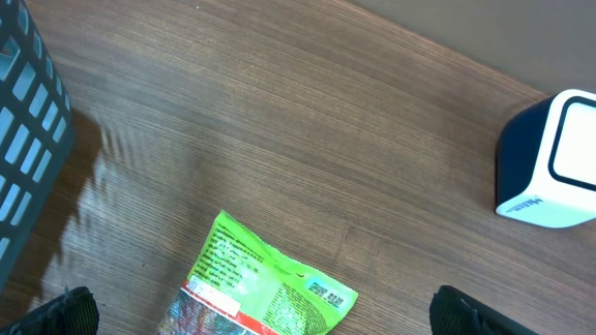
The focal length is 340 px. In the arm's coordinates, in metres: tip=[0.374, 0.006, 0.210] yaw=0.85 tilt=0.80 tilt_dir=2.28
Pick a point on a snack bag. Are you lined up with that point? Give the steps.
Snack bag: at (259, 305)
Spot straight below the gripper: (229, 303)
Gap right in the picture ≈ 0.023 m
Gap up in the picture ≈ -0.001 m
Picture right, in the arm's axes = (cos(yaw), sin(yaw)) = (cos(0.85), sin(0.85)) = (0.660, 0.751)
Picture up, in the arm's axes = (-sin(yaw), cos(yaw)) = (-0.751, 0.660)
Move = gap right * picture right + gap up * picture up = 0.023 * (0.660, 0.751) + (-0.001) * (-0.751, 0.660) = (0.016, 0.017) m
Target = tip + move = (0.374, 0.006) + (0.016, 0.017) = (0.390, 0.023) m
Length of the move = sqrt(0.016^2 + 0.017^2) = 0.023 m
Lined up (within 0.02 m)? 0.023 >= 0.02, so no
